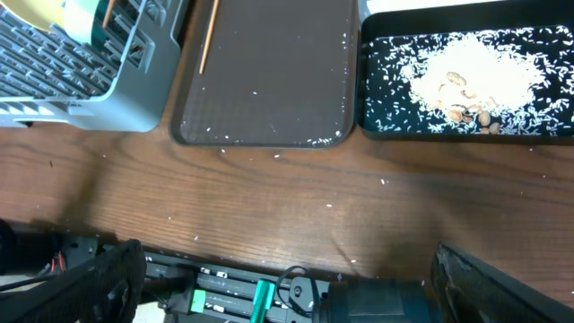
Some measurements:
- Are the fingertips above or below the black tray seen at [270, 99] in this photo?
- Below
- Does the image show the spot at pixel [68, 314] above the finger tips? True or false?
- False
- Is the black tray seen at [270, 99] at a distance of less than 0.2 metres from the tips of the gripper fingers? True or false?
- False
